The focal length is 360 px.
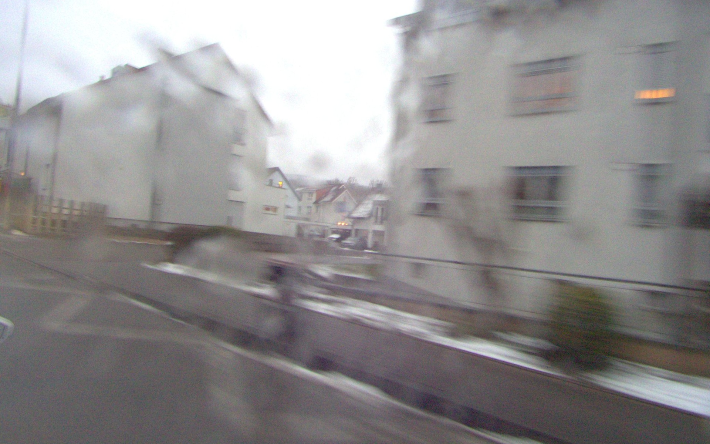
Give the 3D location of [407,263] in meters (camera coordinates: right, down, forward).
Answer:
(1.57, 0.93, 11.33)

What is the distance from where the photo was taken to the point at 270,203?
81.8 ft

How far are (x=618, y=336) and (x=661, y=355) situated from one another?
1.22 meters

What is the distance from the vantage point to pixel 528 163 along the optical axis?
32.0ft

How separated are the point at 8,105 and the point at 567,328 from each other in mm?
16357

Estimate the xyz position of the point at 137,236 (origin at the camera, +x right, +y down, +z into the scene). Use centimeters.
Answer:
(-1078, 24, 1795)

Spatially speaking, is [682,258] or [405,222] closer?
[682,258]

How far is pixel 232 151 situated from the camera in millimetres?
21252

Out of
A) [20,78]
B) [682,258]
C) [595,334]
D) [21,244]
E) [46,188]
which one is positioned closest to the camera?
[595,334]

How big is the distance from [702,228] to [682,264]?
459 cm

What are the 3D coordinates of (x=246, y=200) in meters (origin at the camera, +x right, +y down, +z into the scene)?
(-7.11, -1.93, 23.49)

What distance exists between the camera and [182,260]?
867 cm

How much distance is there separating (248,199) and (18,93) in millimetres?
12685

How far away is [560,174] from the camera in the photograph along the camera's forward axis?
9414 mm

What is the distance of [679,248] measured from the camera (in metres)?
7.98

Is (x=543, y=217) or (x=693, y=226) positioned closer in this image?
(x=693, y=226)

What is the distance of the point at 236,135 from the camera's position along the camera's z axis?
22.7 meters

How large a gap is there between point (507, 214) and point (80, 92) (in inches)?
756

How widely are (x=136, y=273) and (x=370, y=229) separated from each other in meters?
39.2

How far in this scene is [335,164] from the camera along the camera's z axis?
15.6m

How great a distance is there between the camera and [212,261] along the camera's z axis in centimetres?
834

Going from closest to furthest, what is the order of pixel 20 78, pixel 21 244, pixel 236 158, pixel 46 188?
1. pixel 21 244
2. pixel 20 78
3. pixel 46 188
4. pixel 236 158

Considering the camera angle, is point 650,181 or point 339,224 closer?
point 650,181
